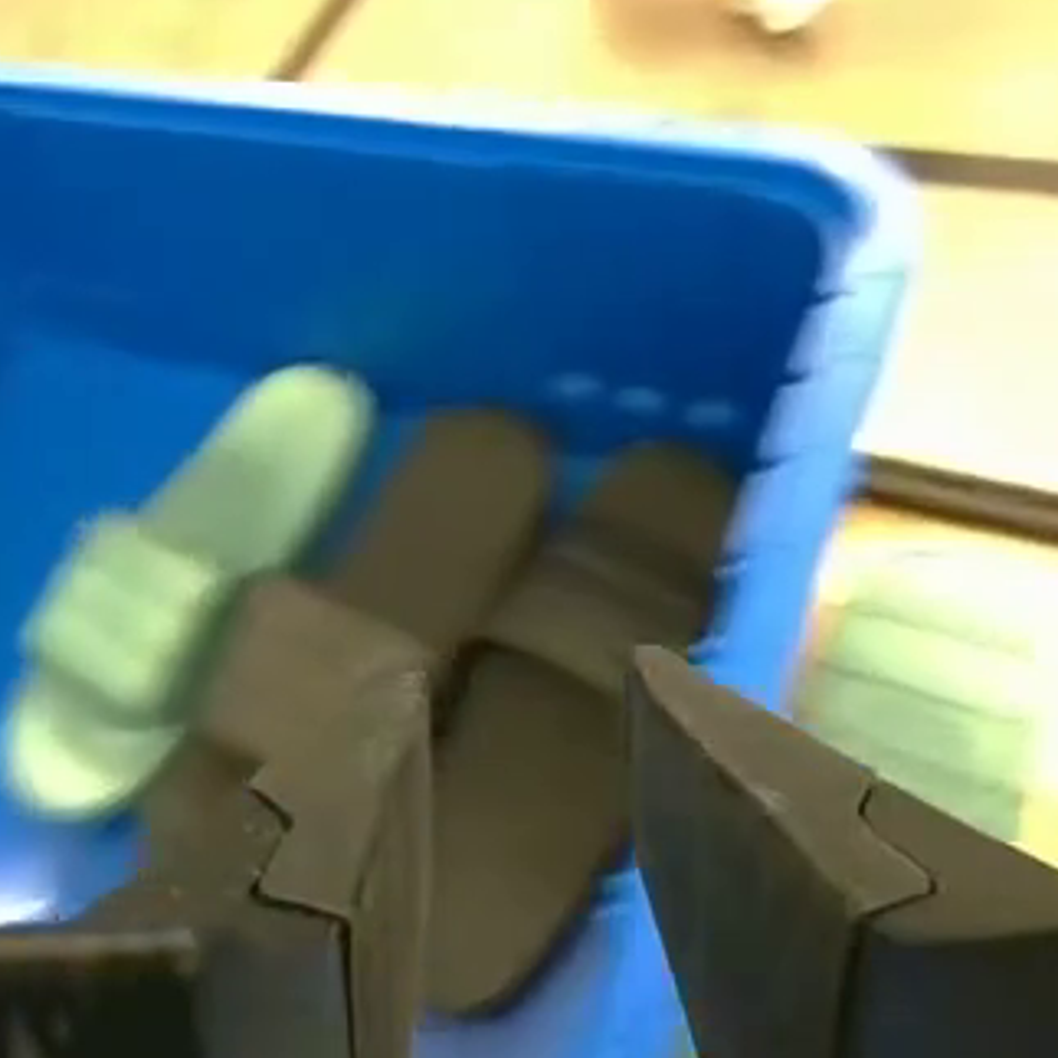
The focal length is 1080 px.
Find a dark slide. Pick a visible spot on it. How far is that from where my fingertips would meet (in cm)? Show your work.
Where the fingertips would meet: at (555, 691), depth ≈ 10.9 cm
Dark slide: at (617, 584), depth ≈ 44.2 cm
Ahead = object depth − fingertip depth = 44.2 − 10.9 = 33.3 cm
Right of the fingertips ≈ 5.8 cm
Down from the fingertips ≈ 1.3 cm
Distance = √(ahead² + right² + down²) = √(33.3² + 5.8² + 1.3²) = 33.8 cm
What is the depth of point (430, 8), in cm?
229.3
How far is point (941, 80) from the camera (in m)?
1.806
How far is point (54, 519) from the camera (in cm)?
61.6
